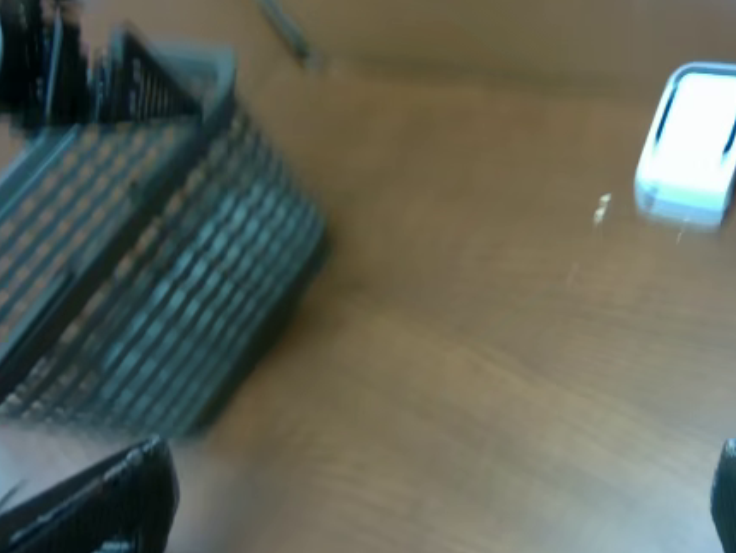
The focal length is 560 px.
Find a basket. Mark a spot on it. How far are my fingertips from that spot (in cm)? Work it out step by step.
Where the fingertips would meet: at (440, 468), depth ≈ 9.5 cm
Basket: at (101, 286), depth ≈ 49.8 cm
Ahead = object depth - fingertip depth = 49.8 - 9.5 = 40.3 cm
Right of the fingertips ≈ -30.7 cm
Down from the fingertips ≈ -1.5 cm
Distance = √(ahead² + right² + down²) = √(40.3² + (-30.7)² + (-1.5)²) = 50.7 cm
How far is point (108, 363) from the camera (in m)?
0.549
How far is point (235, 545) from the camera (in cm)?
59.2
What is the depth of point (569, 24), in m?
0.675
